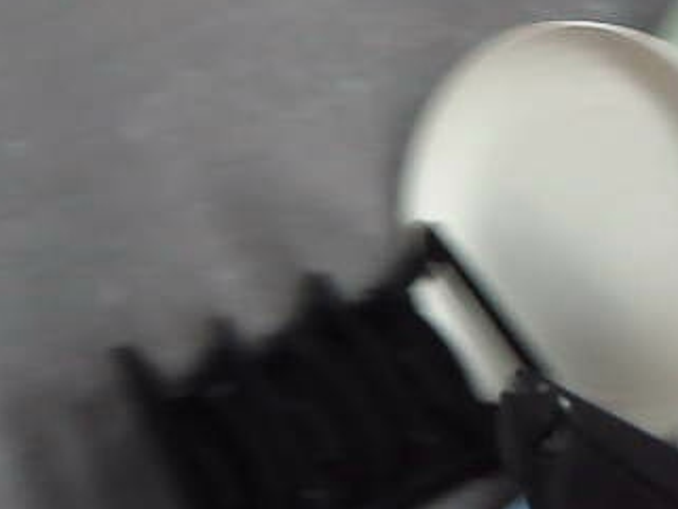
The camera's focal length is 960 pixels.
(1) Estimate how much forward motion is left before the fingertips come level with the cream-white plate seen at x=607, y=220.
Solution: 31.6 cm
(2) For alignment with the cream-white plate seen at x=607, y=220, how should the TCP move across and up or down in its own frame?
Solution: Right 19.0 cm, down 9.4 cm
